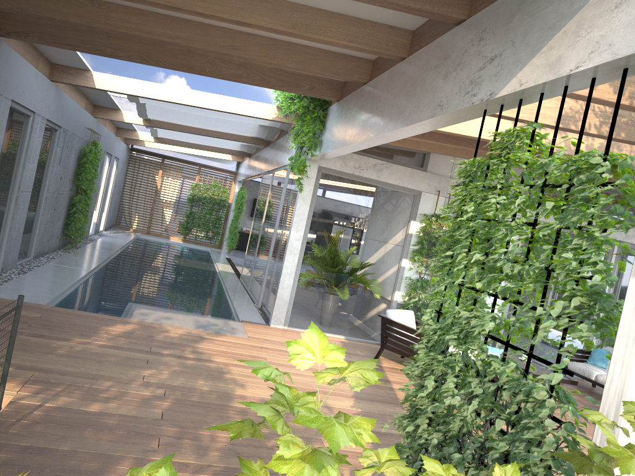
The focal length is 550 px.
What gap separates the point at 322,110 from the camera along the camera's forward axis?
8.10 metres

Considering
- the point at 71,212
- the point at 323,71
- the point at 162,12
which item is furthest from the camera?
the point at 71,212

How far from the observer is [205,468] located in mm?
3614

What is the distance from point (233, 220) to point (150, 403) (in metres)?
15.9

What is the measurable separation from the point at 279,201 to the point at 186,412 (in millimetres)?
6321

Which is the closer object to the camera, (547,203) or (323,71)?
(547,203)

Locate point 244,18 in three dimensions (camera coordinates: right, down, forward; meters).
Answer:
(-0.63, -1.89, 4.74)

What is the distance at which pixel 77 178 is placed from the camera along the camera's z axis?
11.8m

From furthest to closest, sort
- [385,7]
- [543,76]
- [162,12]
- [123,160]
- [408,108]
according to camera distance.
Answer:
[123,160]
[162,12]
[408,108]
[385,7]
[543,76]

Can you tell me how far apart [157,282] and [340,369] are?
10.4 meters

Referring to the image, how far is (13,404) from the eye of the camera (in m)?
3.94

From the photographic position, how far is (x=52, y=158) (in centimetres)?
995

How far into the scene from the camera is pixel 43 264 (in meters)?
9.86

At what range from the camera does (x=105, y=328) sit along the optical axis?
21.2 feet

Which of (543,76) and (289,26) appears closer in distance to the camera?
(543,76)

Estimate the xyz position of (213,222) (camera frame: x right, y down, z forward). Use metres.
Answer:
(-4.06, -0.62, 21.50)

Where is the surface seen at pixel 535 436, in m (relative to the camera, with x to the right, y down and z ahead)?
(0.99, 0.90, 2.50)

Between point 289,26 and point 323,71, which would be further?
point 323,71

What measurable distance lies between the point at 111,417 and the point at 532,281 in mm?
3132

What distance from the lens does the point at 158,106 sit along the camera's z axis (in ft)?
38.3

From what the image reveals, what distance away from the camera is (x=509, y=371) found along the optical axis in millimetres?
2748

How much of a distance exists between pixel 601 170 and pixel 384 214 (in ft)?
21.9

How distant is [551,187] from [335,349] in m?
1.96
